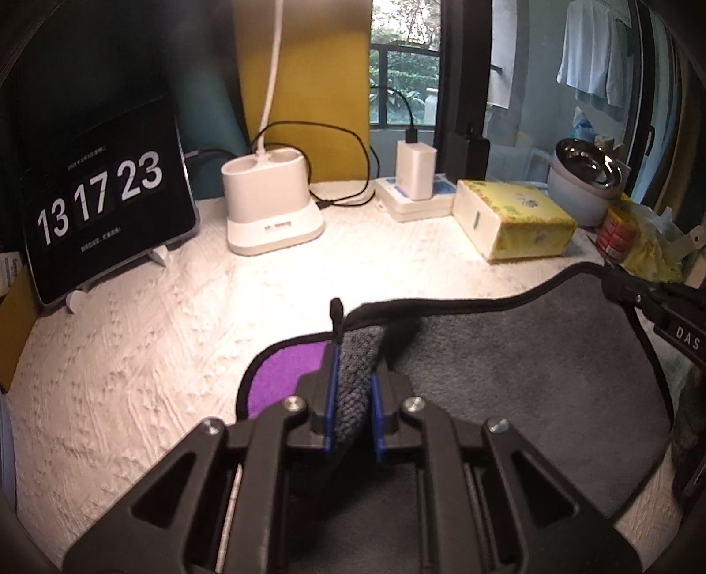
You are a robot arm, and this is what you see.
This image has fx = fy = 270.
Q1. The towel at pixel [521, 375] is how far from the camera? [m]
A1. 0.143

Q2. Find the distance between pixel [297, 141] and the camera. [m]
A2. 0.264

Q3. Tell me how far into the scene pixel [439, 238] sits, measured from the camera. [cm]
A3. 26.5

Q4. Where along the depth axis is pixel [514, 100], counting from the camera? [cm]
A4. 143.6

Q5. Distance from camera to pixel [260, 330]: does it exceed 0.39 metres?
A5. no

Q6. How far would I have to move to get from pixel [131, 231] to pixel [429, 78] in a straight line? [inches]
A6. 90.4

